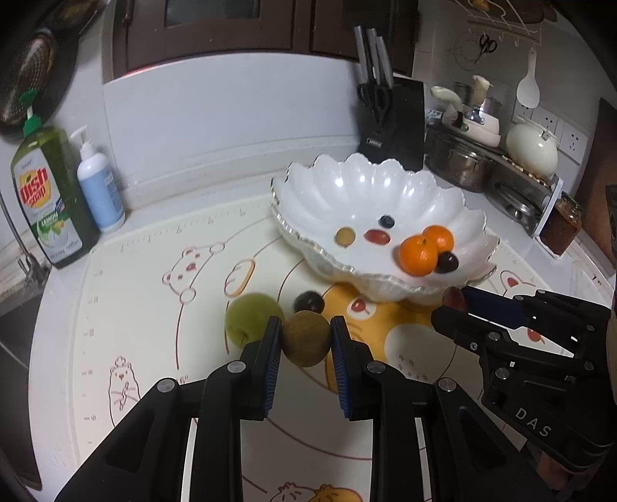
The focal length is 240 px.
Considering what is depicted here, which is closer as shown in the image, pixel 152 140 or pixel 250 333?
pixel 250 333

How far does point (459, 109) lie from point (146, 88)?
2.103 feet

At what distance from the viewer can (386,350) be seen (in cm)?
19.7

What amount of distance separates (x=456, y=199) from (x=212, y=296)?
0.36m

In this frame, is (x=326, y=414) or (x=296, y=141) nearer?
(x=326, y=414)

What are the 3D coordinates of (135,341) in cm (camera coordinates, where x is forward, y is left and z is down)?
(18.2, 16.9, 7.8)

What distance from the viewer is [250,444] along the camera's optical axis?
0.439 ft

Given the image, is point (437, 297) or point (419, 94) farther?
point (419, 94)

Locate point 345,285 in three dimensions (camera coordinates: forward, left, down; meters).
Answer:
(0.252, -0.043, 0.024)

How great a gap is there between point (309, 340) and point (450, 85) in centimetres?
82.7

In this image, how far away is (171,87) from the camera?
0.27 meters

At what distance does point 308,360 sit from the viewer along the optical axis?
0.348ft

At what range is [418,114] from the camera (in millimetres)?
395

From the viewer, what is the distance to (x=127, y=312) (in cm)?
20.4

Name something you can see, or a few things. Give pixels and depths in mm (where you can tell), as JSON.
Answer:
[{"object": "white pump bottle", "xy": [99, 185]}, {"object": "kettle", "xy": [532, 149]}, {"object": "white scalloped bowl", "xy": [347, 185], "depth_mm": 356}, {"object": "round brown fruit", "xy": [307, 338], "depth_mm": 105}, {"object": "black knife block", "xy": [390, 120], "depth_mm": 392}, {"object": "green dish-soap bottle", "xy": [46, 201]}]

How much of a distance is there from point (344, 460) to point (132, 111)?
521 millimetres

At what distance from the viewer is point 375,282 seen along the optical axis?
0.17 meters

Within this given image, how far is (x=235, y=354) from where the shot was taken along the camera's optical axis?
0.19 meters
